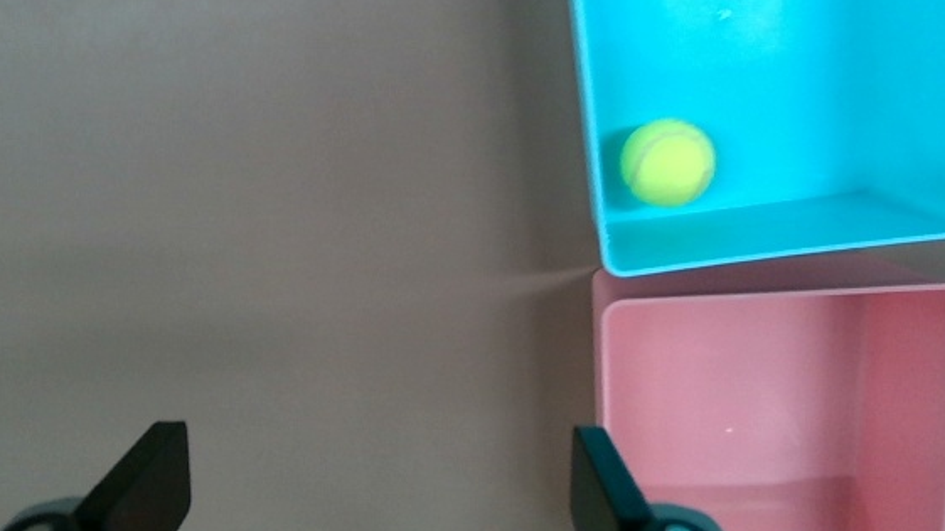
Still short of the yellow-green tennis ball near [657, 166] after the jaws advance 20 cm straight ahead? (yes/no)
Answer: Yes.
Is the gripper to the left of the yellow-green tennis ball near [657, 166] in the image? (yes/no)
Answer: Yes.
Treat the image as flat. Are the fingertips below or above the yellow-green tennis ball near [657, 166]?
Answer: Below.
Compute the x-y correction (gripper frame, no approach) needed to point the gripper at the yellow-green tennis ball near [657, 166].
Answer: 18.2 cm to the right, 5.0 cm up.
